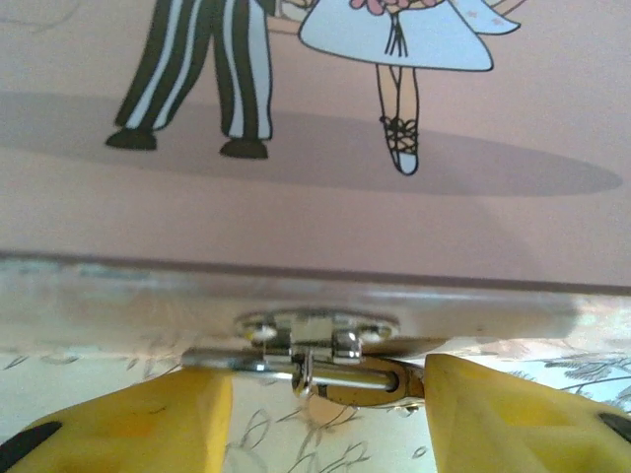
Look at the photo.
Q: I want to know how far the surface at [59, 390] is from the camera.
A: 110 millimeters.
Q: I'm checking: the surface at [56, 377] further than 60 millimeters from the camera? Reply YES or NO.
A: YES.
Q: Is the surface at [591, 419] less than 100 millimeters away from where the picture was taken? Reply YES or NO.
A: YES.
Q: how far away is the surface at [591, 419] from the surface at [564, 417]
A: 4 millimeters.
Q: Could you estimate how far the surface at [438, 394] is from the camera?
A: 82 millimeters.
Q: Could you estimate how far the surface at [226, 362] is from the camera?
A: 89 millimeters.
